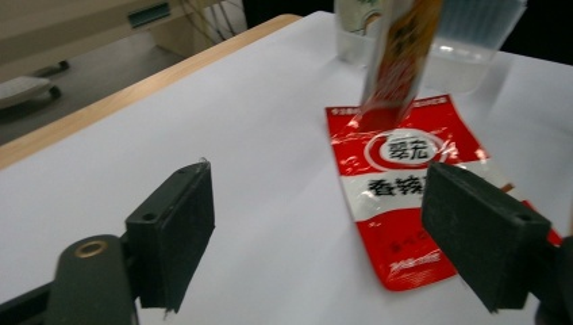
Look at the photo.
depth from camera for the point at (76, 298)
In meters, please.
About 0.049 meters from the camera.
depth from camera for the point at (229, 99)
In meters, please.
About 0.414 meters from the camera.
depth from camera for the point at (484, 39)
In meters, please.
About 0.460 meters from the camera.
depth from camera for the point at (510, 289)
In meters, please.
About 0.066 meters from the camera.
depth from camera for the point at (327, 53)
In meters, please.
About 0.503 meters from the camera.
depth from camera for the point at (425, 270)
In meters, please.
About 0.216 meters from the camera.
